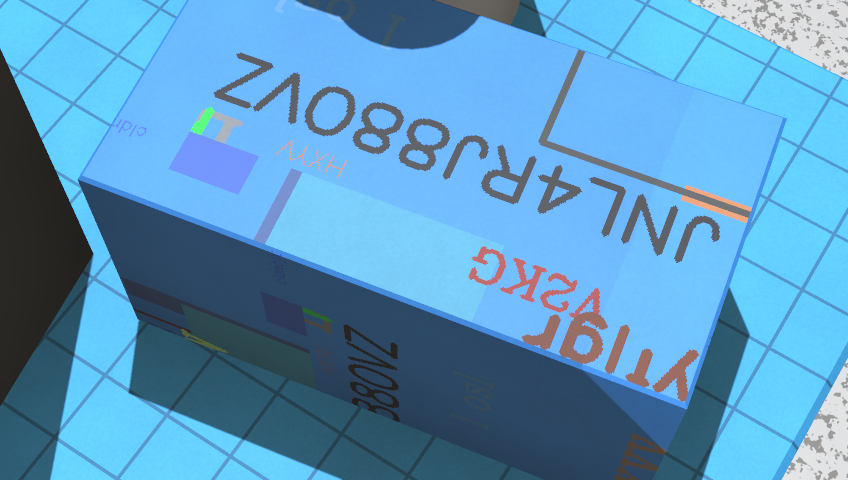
Is the separation between the box @ (x=435, y=220) and the camera under 12cm?
Options: Yes | No
No
Seen from the camera, which is farther off, the point at (x=227, y=113) or the point at (x=82, y=341)?
Options: the point at (x=227, y=113) | the point at (x=82, y=341)
the point at (x=82, y=341)
What's the depth of the point at (x=175, y=3) in this frame?
Options: 18cm | 4cm | 9cm | 38cm
38cm
